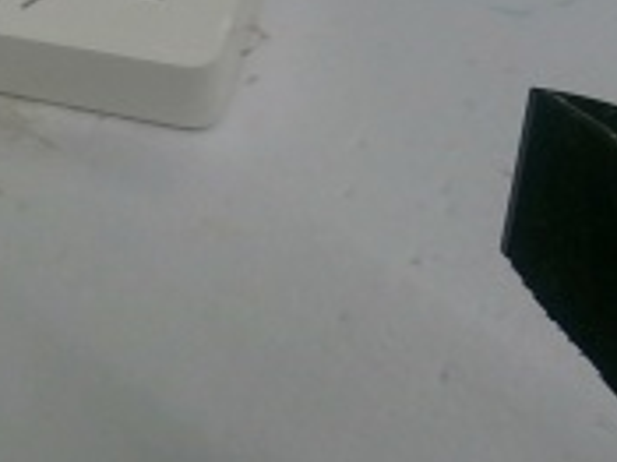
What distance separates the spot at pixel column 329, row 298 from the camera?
215 mm.
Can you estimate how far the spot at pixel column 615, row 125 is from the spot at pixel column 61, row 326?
149 mm.
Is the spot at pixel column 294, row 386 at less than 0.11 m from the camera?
No.
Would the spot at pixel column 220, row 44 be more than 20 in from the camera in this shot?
No.
